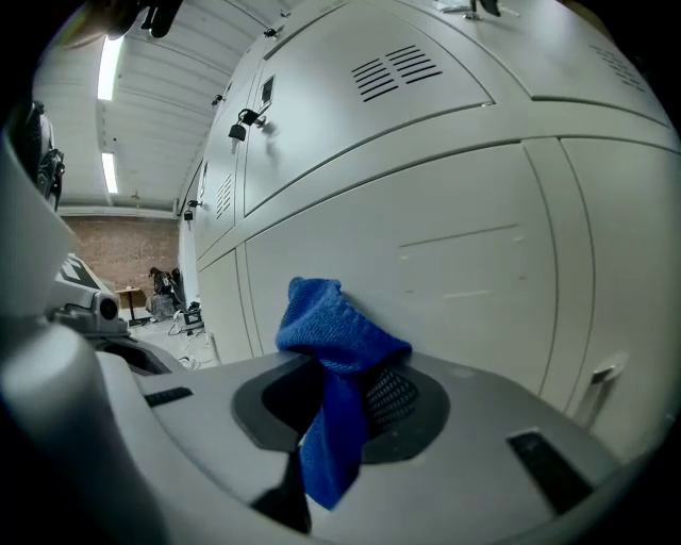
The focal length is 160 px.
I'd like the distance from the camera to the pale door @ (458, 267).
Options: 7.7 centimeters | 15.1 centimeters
7.7 centimeters
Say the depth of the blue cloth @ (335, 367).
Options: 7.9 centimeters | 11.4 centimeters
7.9 centimeters
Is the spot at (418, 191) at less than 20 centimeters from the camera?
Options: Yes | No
Yes
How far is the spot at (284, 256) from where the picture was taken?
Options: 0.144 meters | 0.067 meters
0.144 meters
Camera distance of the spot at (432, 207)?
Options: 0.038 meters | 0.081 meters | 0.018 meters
0.081 meters
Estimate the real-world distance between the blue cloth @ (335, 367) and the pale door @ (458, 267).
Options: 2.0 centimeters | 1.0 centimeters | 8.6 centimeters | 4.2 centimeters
8.6 centimeters
